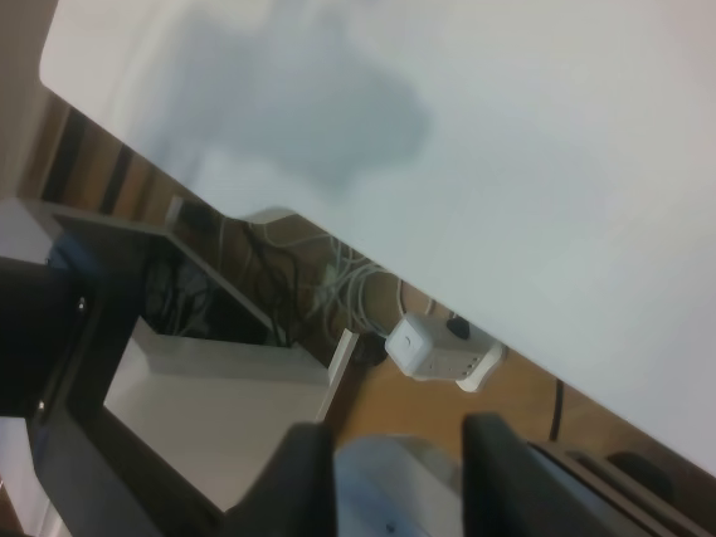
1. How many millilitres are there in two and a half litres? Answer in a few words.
2,500 millilitres
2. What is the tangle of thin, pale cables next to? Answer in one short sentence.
The cables are next to a small white box-shaped device.
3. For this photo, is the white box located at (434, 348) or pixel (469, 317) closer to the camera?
Pixel (469, 317)
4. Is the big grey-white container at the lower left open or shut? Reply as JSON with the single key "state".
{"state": "open"}
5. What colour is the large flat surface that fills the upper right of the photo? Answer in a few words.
White
